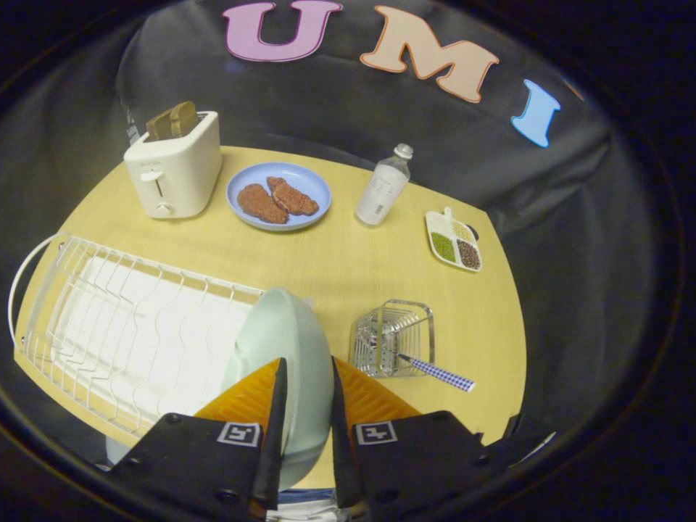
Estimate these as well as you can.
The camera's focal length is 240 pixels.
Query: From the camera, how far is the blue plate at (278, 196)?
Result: Maybe 0.434 meters.
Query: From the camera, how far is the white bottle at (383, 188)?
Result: Maybe 0.394 meters.
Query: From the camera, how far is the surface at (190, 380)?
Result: Maybe 0.219 meters.
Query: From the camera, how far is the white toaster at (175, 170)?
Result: Maybe 0.271 meters.
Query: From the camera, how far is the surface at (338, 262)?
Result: Maybe 0.404 meters.
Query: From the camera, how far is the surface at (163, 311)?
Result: Maybe 0.257 meters.
